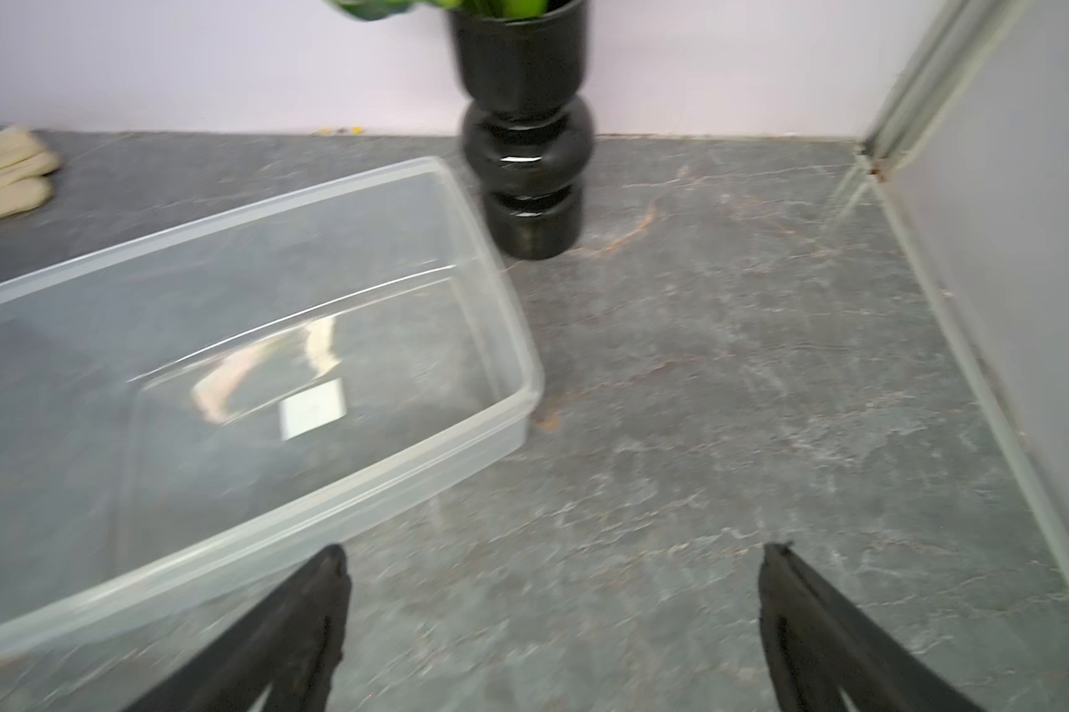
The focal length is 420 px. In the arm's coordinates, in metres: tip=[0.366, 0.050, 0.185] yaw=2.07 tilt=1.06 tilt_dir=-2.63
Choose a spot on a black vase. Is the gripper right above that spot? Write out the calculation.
Black vase: at (524, 146)
Where the gripper would land: (555, 612)
Offset right in the picture ≈ -0.022 m
Offset up in the picture ≈ 0.249 m
Picture right, in the arm's axes = (cos(yaw), sin(yaw)) = (cos(2.07), sin(2.07)) = (-0.479, 0.878)
Picture up, in the arm's axes = (-sin(yaw), cos(yaw)) = (-0.878, -0.479)
Move = offset right × picture right + offset up × picture up = -0.022 × (-0.479, 0.878) + 0.249 × (-0.878, -0.479) = (-0.208, -0.139) m
New position = tip + move = (0.366, 0.050) + (-0.208, -0.139) = (0.158, -0.089) m
Length of the move = √((-0.208)² + (-0.139)²) = 0.250 m
Lined up (within 0.02 m)? 0.250 ≥ 0.02, so no
